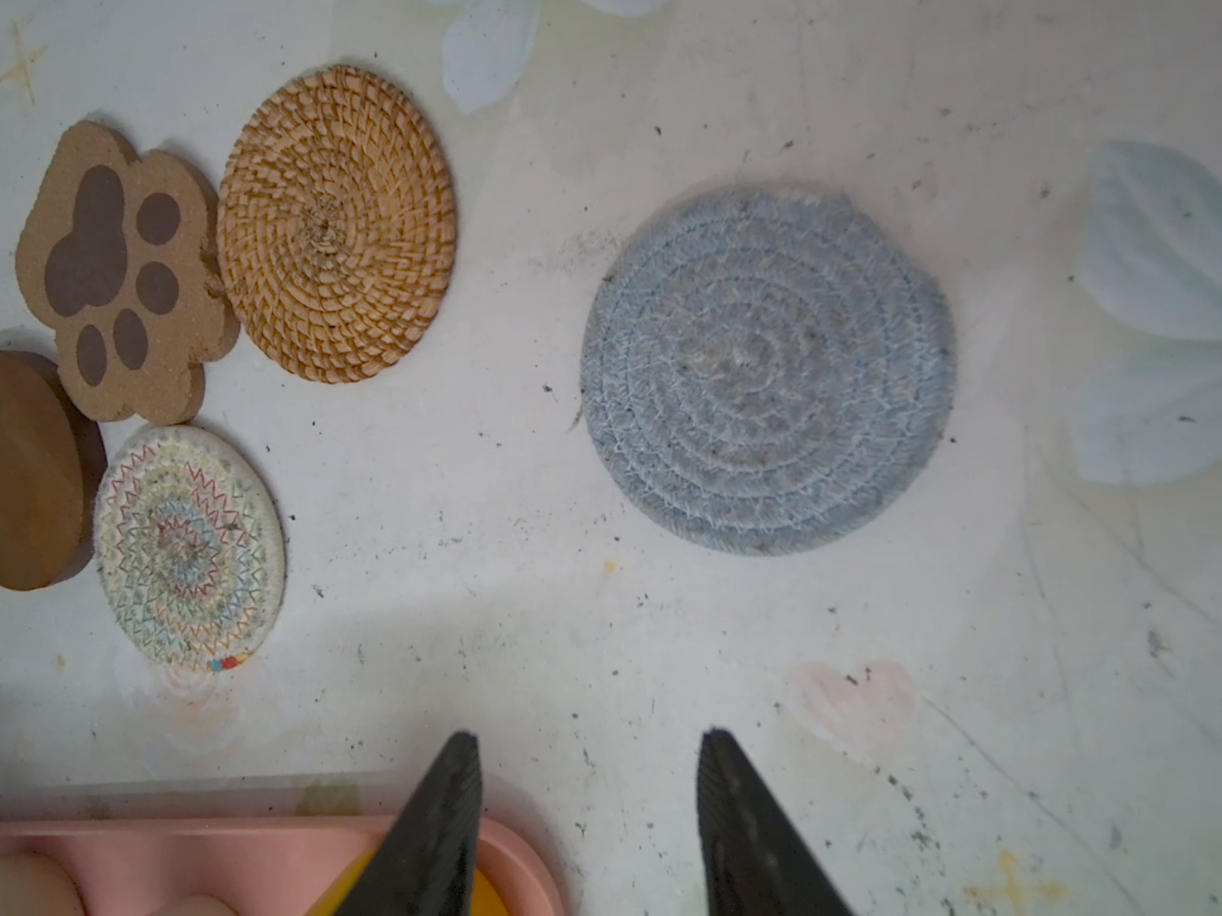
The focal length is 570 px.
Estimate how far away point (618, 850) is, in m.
0.206
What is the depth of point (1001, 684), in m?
0.165
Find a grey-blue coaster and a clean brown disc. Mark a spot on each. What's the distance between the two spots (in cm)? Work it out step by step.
Grey-blue coaster: at (770, 333), depth ≈ 17.1 cm
Clean brown disc: at (16, 442), depth ≈ 26.8 cm
Difference across the image ≈ 32.7 cm
Depth difference = 26.8 - 17.1 = 9.7 cm
Total distance = sqrt(difference across the image^2 + depth difference^2) = sqrt(32.7^2 + 9.7^2) = 34.1 cm
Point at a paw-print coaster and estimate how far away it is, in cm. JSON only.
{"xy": [117, 242], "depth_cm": 24.4}
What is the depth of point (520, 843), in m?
0.207
